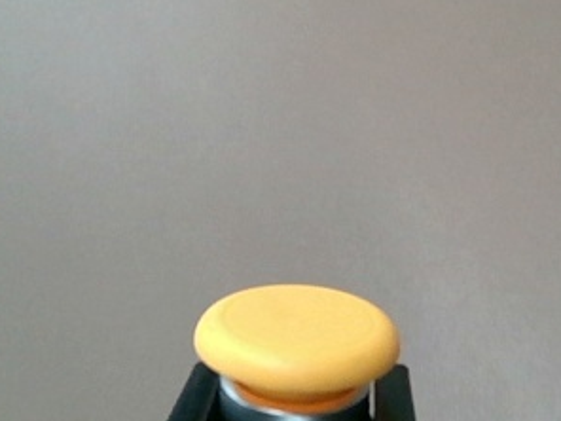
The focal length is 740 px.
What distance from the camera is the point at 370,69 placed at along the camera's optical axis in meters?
0.411

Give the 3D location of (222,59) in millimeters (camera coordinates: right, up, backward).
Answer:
(-35, 94, -458)

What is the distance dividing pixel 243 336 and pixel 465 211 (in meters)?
0.232

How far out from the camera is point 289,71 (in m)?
0.433

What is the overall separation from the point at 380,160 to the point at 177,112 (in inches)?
5.39

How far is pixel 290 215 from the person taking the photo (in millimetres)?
373

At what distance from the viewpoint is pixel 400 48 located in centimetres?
41.2

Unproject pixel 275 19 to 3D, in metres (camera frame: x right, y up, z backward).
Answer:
(-0.003, 0.122, -0.463)

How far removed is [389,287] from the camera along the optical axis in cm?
33.1

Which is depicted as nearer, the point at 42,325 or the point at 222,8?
the point at 42,325

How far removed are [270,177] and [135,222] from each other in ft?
0.254

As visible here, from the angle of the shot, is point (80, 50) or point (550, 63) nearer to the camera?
point (550, 63)

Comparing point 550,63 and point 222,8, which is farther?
point 222,8

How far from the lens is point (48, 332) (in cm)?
38.3

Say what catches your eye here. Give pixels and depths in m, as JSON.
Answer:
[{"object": "button", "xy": [294, 338], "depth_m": 0.127}]

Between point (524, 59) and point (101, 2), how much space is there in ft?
1.027

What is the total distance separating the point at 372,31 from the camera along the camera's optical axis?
428mm

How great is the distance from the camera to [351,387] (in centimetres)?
12.5
